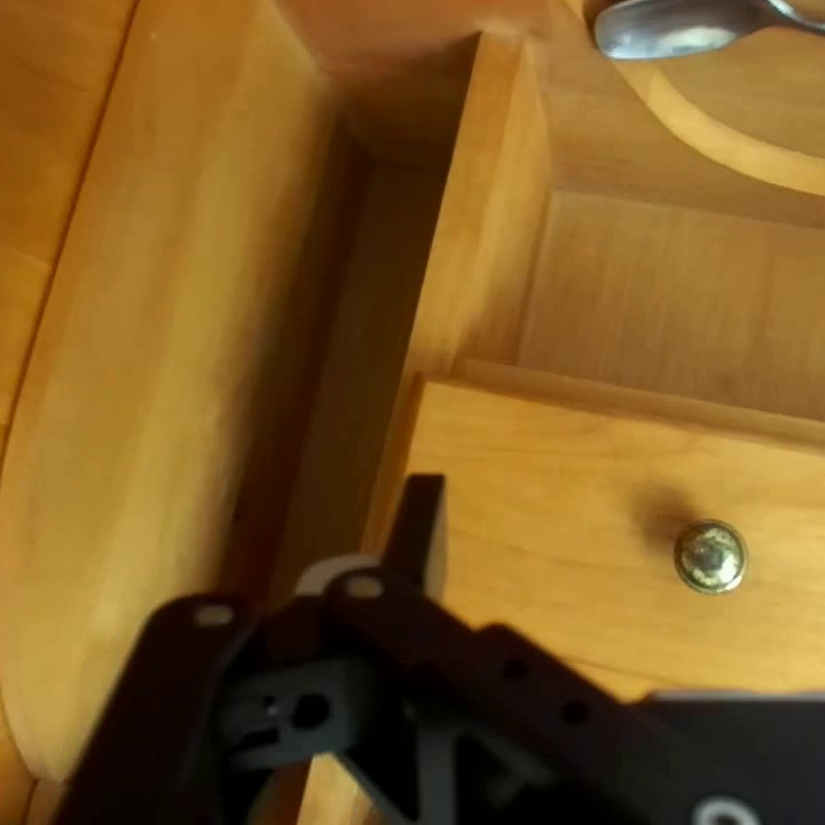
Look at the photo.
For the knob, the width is 20 millimetres.
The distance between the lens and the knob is 239 millimetres.
